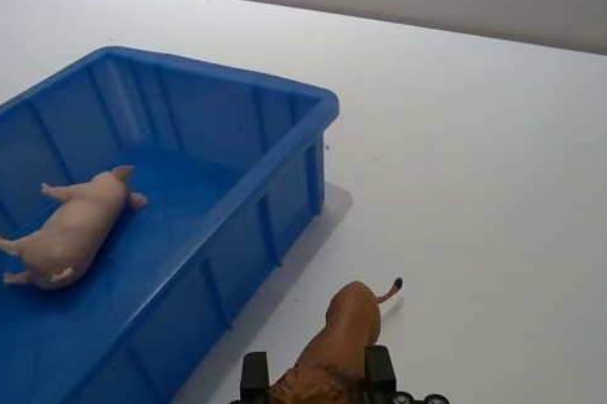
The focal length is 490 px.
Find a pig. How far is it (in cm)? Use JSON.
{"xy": [70, 231], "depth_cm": 25.9}
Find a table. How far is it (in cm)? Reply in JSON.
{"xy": [529, 192], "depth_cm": 30.5}
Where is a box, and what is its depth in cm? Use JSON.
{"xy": [269, 213], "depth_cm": 24.1}
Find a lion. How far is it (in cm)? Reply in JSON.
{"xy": [330, 379], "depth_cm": 16.2}
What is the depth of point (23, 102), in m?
0.280
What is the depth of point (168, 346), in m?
0.202
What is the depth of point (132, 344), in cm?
17.7
